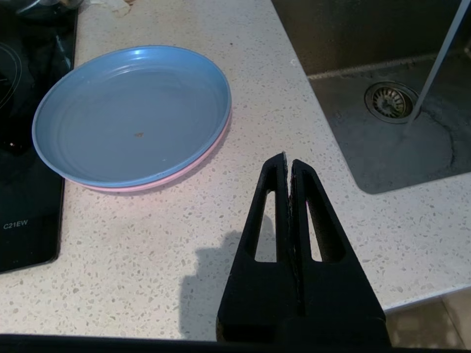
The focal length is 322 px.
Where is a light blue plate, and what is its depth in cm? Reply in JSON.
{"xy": [131, 115], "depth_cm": 33.7}
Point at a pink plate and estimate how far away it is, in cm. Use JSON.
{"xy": [175, 177], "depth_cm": 28.9}
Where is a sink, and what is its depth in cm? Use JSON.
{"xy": [430, 147], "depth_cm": 61.6}
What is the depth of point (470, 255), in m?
0.27
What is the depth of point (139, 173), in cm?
29.6
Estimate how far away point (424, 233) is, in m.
0.28
